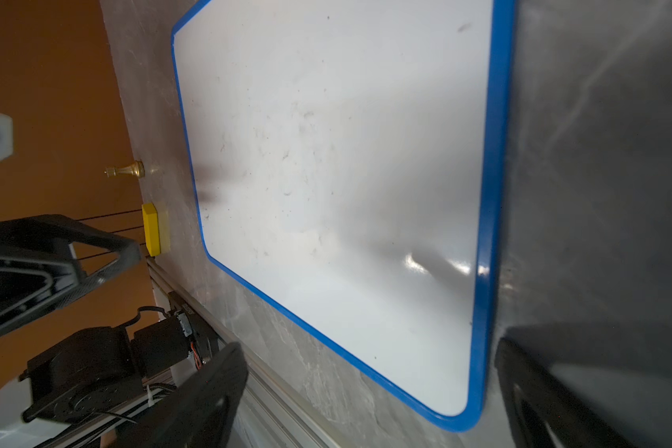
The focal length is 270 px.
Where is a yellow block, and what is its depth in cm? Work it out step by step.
Position in the image: (148, 209)
Opposite edges: (148, 203), (154, 256)
Size in pixels = sqrt((154 - 148)^2 + (256 - 203)^2) = 53 px
True size: about 9.4 cm
Distance = focal length * true size / size in pixels = 270 * 9.4 / 53 = 47.9 cm
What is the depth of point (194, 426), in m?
0.07
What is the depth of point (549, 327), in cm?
8.6
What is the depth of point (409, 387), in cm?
13.3
